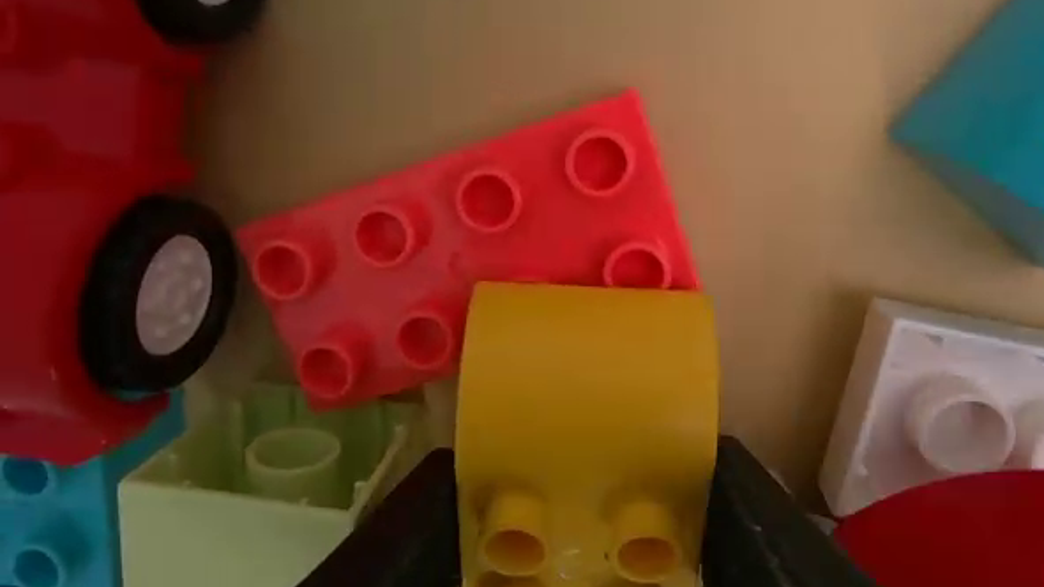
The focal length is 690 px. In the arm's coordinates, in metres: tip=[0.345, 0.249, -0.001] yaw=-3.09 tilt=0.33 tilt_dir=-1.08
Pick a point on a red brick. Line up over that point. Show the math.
Red brick: at (451, 244)
Spot straight below the gripper: (583, 481)
Error right in the image ≈ -0.020 m
Error up in the image ≈ 0.032 m
Image right, in the arm's axes = (cos(yaw), sin(yaw)) = (cos(-3.09), sin(-3.09)) = (-0.999, -0.052)
Image up, in the arm's axes = (-sin(yaw), cos(yaw)) = (0.052, -0.999)
Move = error right × image right + error up × image up = -0.020 × (-0.999, -0.052) + 0.032 × (0.052, -0.999) = (0.022, -0.031) m
New position = tip + move = (0.345, 0.249) + (0.022, -0.031) = (0.367, 0.218) m
Length of the move = √(0.022² + (-0.031)²) = 0.038 m
Lined up to begin with (within 0.02 m)? 0.038 ≥ 0.02, so no
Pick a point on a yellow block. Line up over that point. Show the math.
Yellow block: at (589, 373)
Spot straight below the gripper: (583, 481)
Error right in the image ≈ 0.002 m
Error up in the image ≈ 0.019 m
Image right, in the arm's axes = (cos(yaw), sin(yaw)) = (cos(-3.09), sin(-3.09)) = (-0.999, -0.052)
Image up, in the arm's axes = (-sin(yaw), cos(yaw)) = (0.052, -0.999)
Move = error right × image right + error up × image up = 0.002 × (-0.999, -0.052) + 0.019 × (0.052, -0.999) = (-0.001, -0.019) m
New position = tip + move = (0.345, 0.249) + (-0.001, -0.019) = (0.344, 0.230) m
Length of the move = √((-0.001)² + (-0.019)²) = 0.019 m
Lined up to begin with (within 0.02 m)? 0.019 < 0.02, so yes
